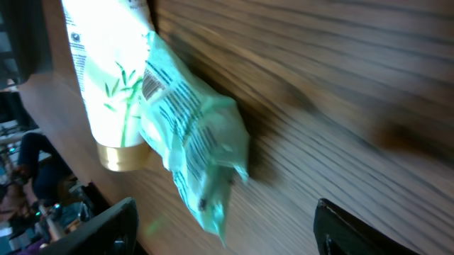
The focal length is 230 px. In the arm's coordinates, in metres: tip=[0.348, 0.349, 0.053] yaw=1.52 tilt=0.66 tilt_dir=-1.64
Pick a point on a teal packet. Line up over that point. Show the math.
Teal packet: at (193, 130)
Where the gripper would land: (284, 154)
Error right in the picture ≈ -0.034 m
Error up in the picture ≈ 0.020 m
Picture right, in the arm's axes = (cos(yaw), sin(yaw)) = (cos(1.52), sin(1.52)) = (0.051, 0.999)
Picture up, in the arm's axes = (-sin(yaw), cos(yaw)) = (-0.999, 0.051)
Move = error right × picture right + error up × picture up = -0.034 × (0.051, 0.999) + 0.020 × (-0.999, 0.051) = (-0.022, -0.033) m
Target = tip + move = (0.348, 0.349) + (-0.022, -0.033) = (0.326, 0.316) m
Distance to move = √((-0.022)² + (-0.033)²) = 0.040 m
Lined up before moving (within 0.02 m)? 0.040 ≥ 0.02, so no
